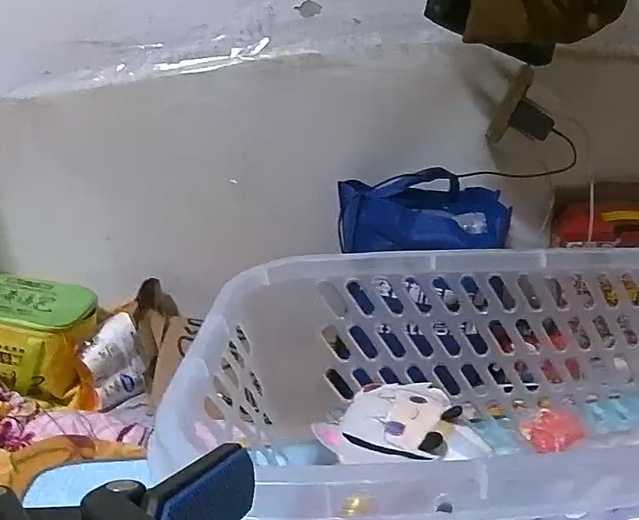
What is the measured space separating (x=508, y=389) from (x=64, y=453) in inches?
24.25

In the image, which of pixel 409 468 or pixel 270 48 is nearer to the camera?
pixel 409 468

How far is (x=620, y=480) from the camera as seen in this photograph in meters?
0.156

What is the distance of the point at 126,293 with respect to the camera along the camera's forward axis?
1044mm

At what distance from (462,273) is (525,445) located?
0.102m

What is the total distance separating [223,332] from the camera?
0.905 feet

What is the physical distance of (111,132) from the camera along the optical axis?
94.9 centimetres

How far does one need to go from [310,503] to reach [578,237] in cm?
91.1

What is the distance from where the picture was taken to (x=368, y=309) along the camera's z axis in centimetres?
33.7

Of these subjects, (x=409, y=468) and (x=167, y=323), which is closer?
(x=409, y=468)

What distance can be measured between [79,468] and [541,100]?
0.833 meters

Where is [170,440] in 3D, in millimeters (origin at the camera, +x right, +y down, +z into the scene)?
(-51, 58, 191)

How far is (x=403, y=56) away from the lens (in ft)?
2.986

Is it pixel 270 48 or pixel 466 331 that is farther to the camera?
pixel 270 48

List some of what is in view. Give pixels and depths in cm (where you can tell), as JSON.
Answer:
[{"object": "clear plastic basket", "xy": [446, 505]}, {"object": "green tin", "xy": [19, 322], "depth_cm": 89.5}, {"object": "small orange-red packet", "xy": [551, 430], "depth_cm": 30.4}, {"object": "white cartoon-face pouch", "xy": [389, 425], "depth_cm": 29.1}]

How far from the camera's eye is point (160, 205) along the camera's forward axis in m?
0.991

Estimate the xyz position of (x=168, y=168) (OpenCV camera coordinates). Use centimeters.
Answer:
(-25.4, -15.1, 97.0)

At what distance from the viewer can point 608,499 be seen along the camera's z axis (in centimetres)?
15.7
